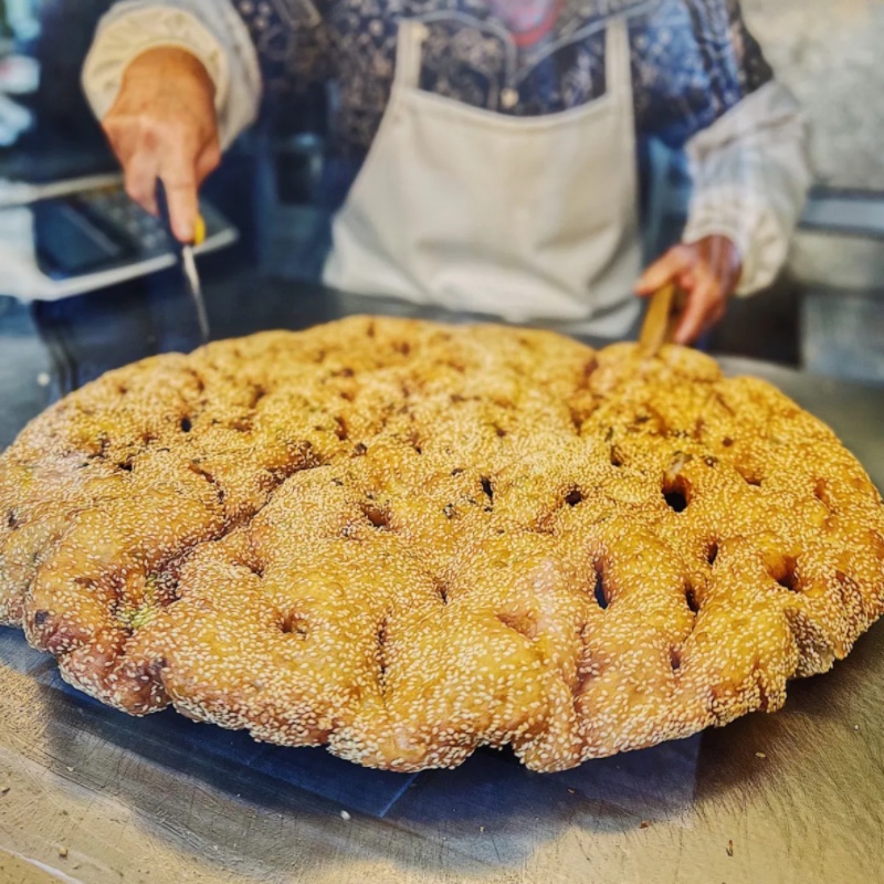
From where this photo was taken, how far away is the white sleeve near (751, 182)?
=> 1.27 m
Need depth of the white apron from the camera.
=> 1.46 m
Estimate the camera's range to the knife near (187, 259).
=> 1.24 m
